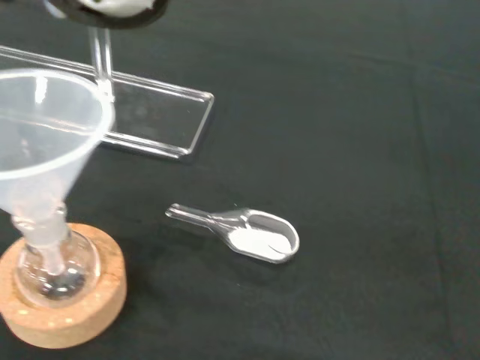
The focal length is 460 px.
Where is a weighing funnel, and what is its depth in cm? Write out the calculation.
Location: (252, 234)
Edges: (169, 207), (299, 247)
Size in pixels = sqrt((299 - 169)**2 + (247 - 207)**2) = 136 px
Real size ~ 10.8 cm
Distance = focal length * real size / size in pixels = 460 * 10.8 / 136 = 36.5 cm
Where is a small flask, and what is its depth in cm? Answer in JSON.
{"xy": [53, 267], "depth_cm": 26.1}
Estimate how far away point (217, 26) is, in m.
0.571
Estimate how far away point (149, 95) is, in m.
0.461
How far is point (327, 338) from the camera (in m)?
0.315
